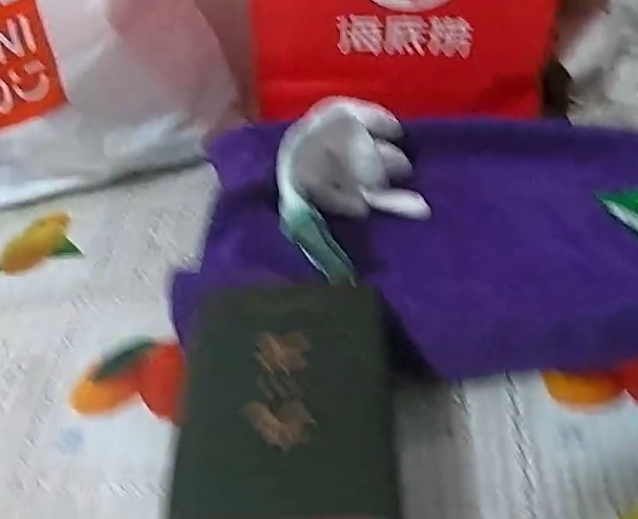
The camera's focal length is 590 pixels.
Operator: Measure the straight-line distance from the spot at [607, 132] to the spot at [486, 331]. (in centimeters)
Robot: I get 26.3 centimeters.
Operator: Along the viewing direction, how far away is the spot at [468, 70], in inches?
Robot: Roughly 17.1 inches.
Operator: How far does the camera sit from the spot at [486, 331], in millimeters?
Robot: Somewhere near 256 millimeters.
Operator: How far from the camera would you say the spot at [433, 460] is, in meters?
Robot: Close to 0.243 meters.
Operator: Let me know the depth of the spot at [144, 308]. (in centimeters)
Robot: About 33.4 centimeters from the camera.
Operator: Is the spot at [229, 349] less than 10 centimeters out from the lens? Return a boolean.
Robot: False
